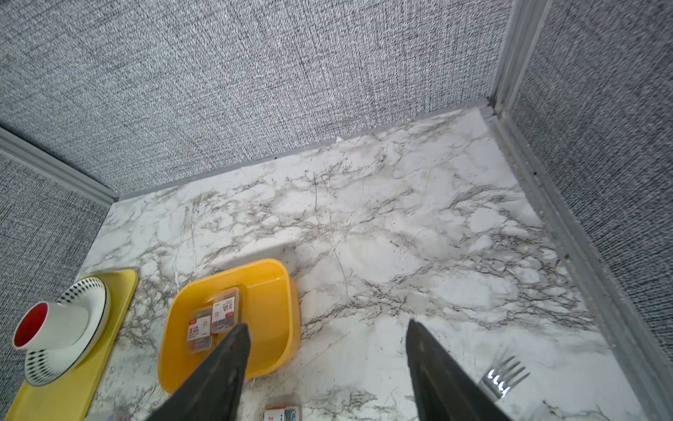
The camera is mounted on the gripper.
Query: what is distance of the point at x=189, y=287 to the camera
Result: The depth is 0.45 m.
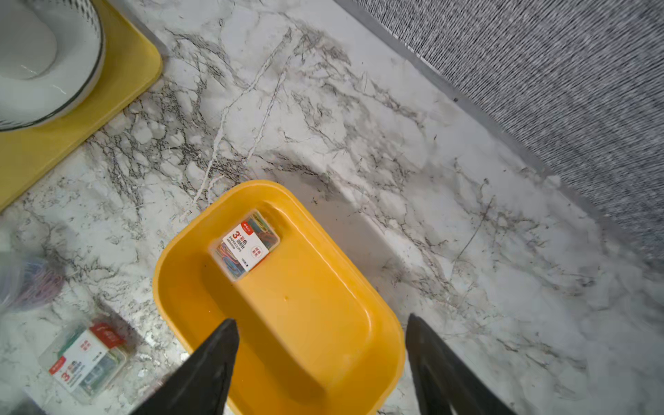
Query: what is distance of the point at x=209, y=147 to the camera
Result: The depth is 0.31 m.
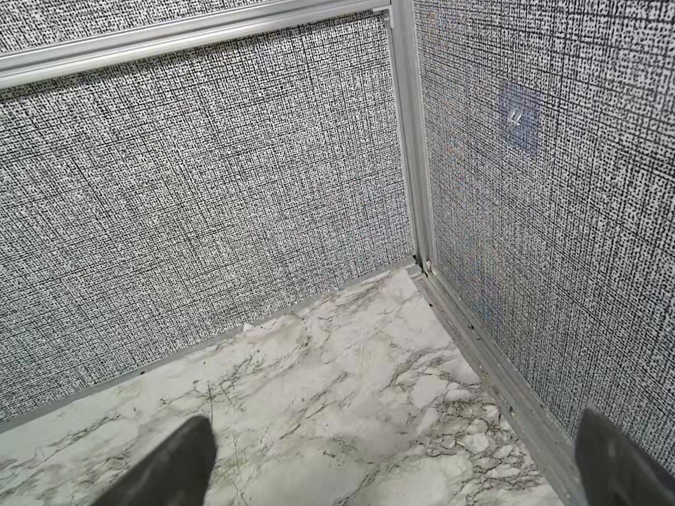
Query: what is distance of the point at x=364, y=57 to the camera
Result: The depth is 0.60 m.
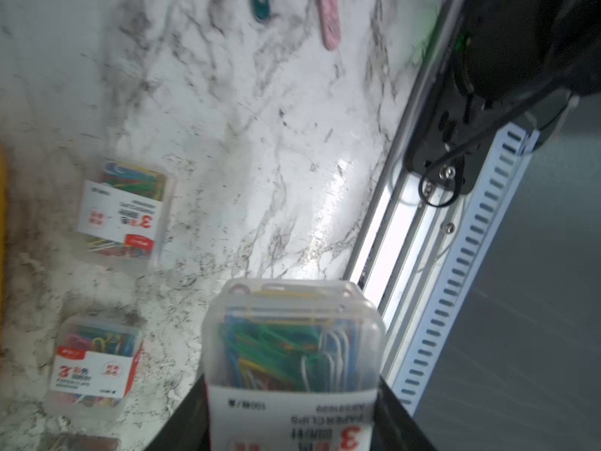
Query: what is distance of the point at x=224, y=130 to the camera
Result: The depth is 0.19 m.
